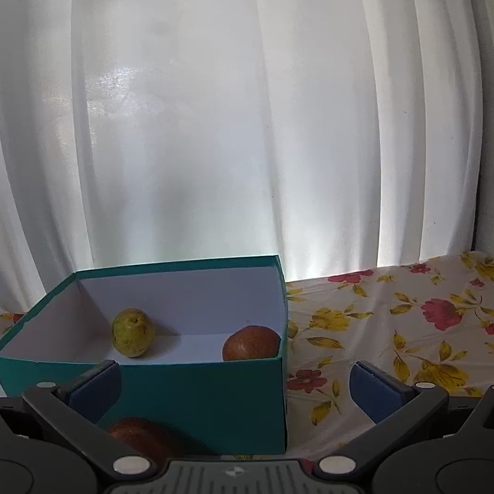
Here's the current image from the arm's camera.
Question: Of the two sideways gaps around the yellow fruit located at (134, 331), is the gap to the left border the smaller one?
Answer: Yes

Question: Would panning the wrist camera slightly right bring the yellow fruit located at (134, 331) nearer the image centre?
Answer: No

